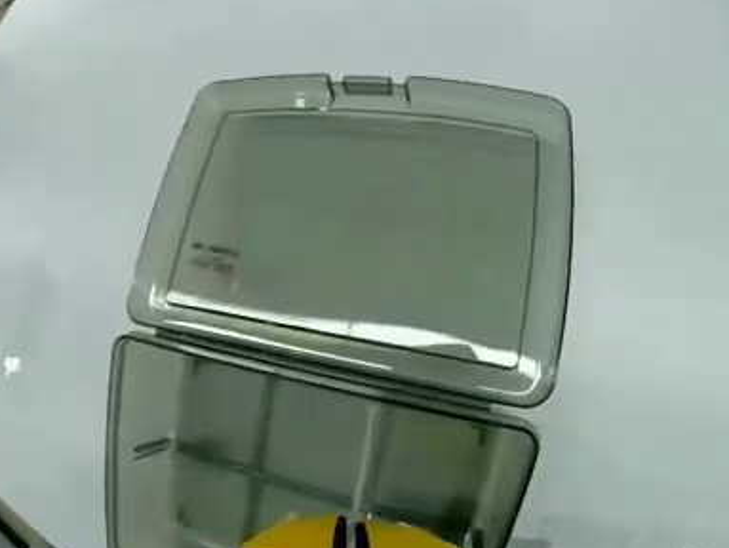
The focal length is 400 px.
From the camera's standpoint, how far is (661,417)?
0.134 m

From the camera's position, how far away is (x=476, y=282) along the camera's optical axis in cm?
13.5

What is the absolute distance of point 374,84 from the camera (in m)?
0.152

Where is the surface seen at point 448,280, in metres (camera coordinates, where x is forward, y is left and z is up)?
(0.137, -0.029, -0.002)

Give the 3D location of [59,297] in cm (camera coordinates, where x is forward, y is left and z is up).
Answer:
(21.0, 19.9, -0.7)

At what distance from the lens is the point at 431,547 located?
0.260 ft

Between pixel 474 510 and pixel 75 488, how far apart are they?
0.814 feet

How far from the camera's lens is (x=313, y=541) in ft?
0.262

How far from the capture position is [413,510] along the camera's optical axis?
0.148m

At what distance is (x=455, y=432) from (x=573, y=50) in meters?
0.202

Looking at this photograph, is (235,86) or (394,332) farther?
(235,86)

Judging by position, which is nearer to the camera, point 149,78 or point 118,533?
point 118,533

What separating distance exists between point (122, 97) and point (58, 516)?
305 mm

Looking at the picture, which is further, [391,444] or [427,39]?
[427,39]

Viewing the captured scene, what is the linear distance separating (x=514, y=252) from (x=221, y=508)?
0.177 metres

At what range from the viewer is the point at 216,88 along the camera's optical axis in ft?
0.548

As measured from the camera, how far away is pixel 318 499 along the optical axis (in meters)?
0.157
